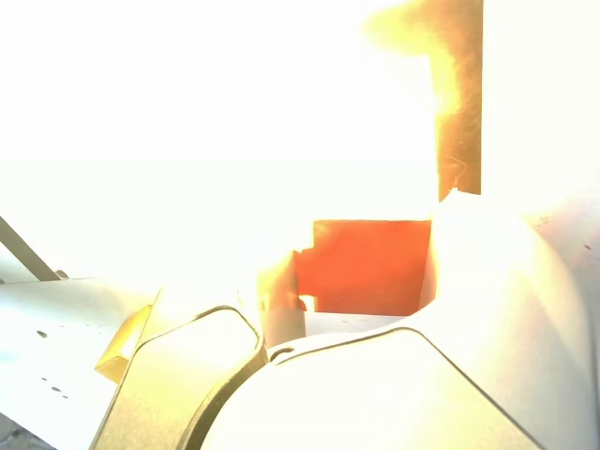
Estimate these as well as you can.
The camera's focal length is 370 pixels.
Depth of the point at (63,373) from the viewer? I need it in centimeters. Answer in a sentence. Relative to the camera, the point at (63,373) sits at a depth of 35.8 cm.
Estimate the distance from the camera to the point at (153,207). I need it in centimeters. Answer in a sentence. Looking through the camera, the point at (153,207) is about 19.5 cm away.
Distance of the point at (160,173) from the lens? I need it in centimeters. Tell me briefly. The depth of the point at (160,173) is 18.0 cm.
Is the point at (572,156) nearer the camera than the point at (130,291) is? Write 1 for yes and 0 for no. 1
Need depth of the point at (59,67) from the camera. I need it in centimeters. Answer in a sentence. The camera sees the point at (59,67) at a depth of 15.4 cm.
